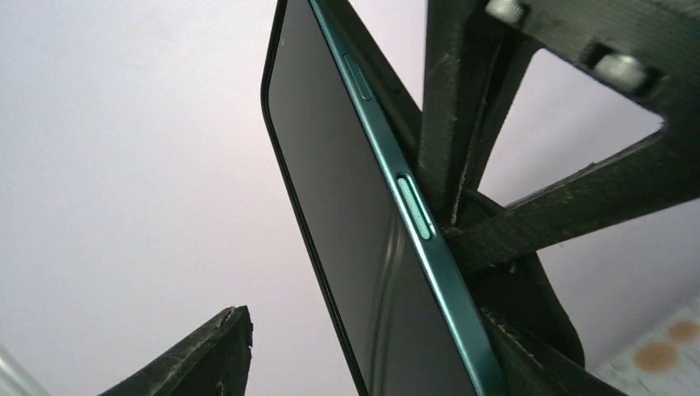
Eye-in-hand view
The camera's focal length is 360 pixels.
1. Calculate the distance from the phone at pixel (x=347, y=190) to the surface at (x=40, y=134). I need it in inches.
approx 20.8 inches
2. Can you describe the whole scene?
A phone with a dark screen and a teal edge is tilted in the middle of the view, close to the camera. Black gripper parts with metal screws are beside it on the right, and another dark tip shows at the lower left. Behind them is a plain, pale wall, with a light surface with orange-brown spots at the lower right.
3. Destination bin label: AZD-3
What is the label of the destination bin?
AZD-3
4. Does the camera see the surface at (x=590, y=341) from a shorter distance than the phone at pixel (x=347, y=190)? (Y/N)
N
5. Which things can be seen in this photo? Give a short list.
A phone, black gripper parts, a pale wall
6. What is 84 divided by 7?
12
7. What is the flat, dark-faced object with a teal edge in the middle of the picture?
A phone
